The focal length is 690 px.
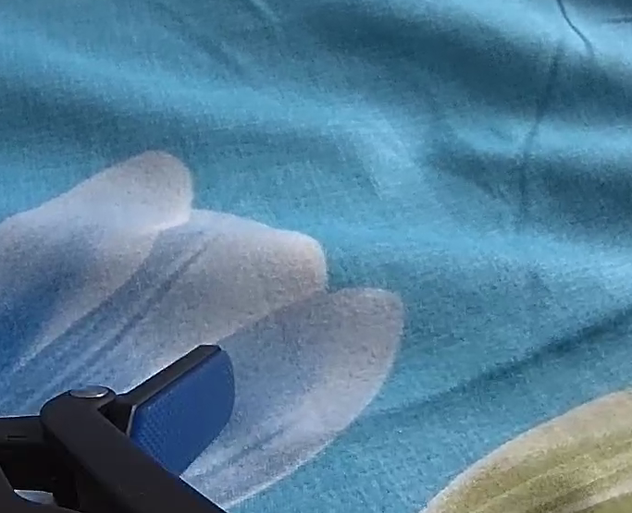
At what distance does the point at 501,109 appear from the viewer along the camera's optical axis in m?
0.224

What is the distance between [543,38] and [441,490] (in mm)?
167

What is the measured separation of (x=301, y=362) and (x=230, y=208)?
0.051m

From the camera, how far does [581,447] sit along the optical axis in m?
0.149

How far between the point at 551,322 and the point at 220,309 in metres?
0.082

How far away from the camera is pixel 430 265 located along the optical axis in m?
0.177

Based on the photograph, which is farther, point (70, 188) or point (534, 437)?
point (70, 188)

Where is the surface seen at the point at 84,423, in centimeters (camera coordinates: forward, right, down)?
(9.3, -3.3, 2.4)

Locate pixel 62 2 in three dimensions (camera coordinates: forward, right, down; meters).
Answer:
(0.219, -0.091, -0.085)

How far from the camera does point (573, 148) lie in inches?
8.24

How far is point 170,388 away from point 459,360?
0.244 ft

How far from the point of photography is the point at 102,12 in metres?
0.220

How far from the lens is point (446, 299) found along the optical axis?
17.1 centimetres

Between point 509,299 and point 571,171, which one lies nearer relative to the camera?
point 509,299

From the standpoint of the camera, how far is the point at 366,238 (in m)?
0.184

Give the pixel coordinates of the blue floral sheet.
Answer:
(412, 115)

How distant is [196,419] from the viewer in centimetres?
12.7

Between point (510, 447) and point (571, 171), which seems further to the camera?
point (571, 171)
